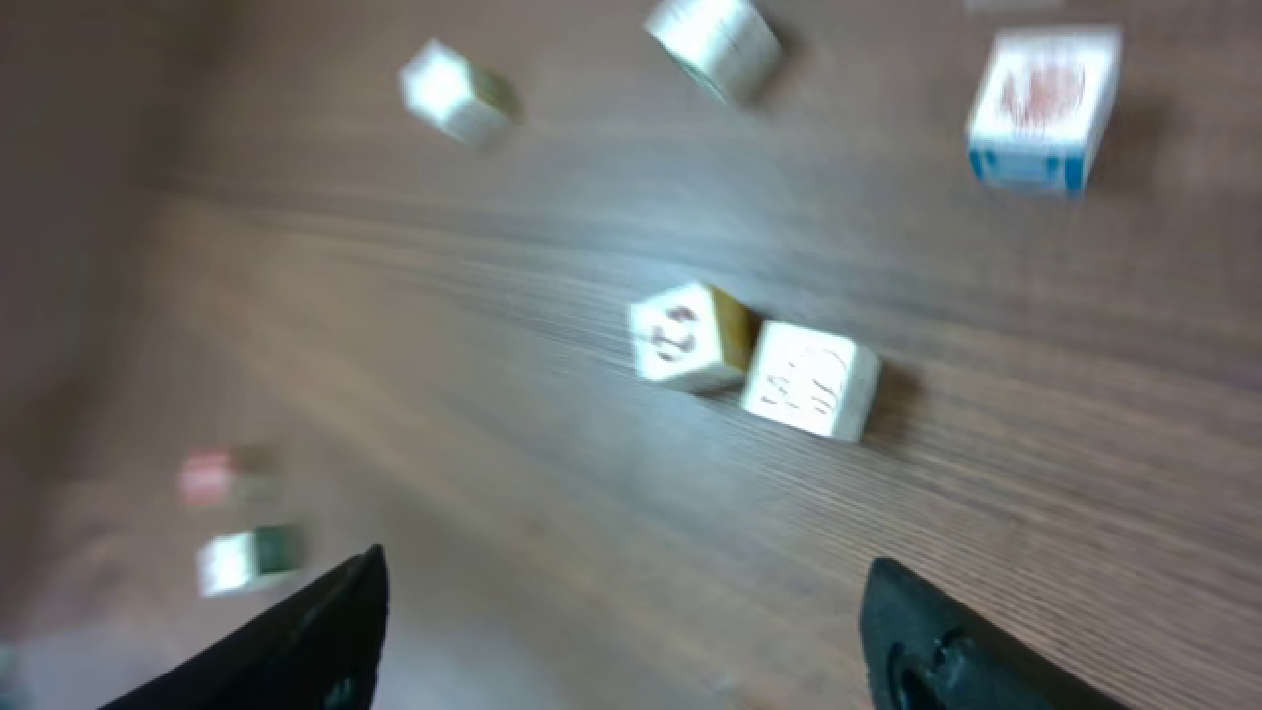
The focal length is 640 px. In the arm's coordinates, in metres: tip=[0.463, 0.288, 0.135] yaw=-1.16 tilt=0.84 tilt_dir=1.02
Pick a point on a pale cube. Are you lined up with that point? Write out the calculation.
Pale cube: pixel (817, 371)
Where the gripper would land if lowered vertically: (855, 541)
Error right in the image ≈ -0.001 m
Error up in the image ≈ 0.052 m
Image right, in the arm's axes = (cos(yaw), sin(yaw)) = (cos(-1.16), sin(-1.16)) = (0.399, -0.917)
Image up, in the arm's axes = (-sin(yaw), cos(yaw)) = (0.917, 0.399)
Move = error right × image right + error up × image up = -0.001 × (0.399, -0.917) + 0.052 × (0.917, 0.399) = (0.047, 0.022) m
Goal = tip + move = (0.463, 0.288) + (0.047, 0.022) = (0.510, 0.310) m
Distance to move = √(0.047² + 0.022²) = 0.052 m
Lined up (within 0.02 m)? 0.052 ≥ 0.02, so no
